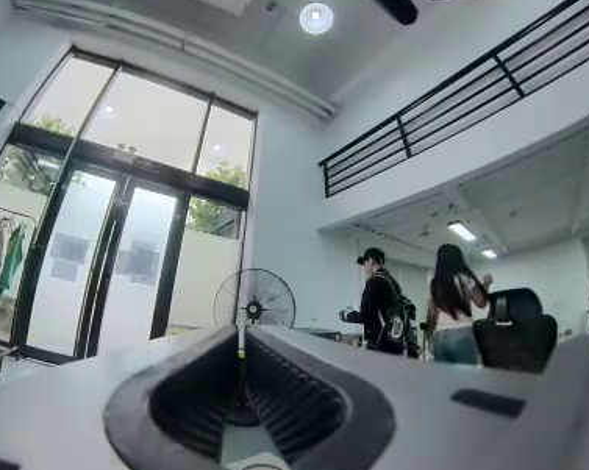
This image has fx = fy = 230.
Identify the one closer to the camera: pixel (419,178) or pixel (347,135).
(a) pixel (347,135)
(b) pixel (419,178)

b

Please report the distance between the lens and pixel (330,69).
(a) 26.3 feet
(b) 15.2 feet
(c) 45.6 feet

b

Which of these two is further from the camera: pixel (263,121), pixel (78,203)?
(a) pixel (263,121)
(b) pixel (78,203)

a

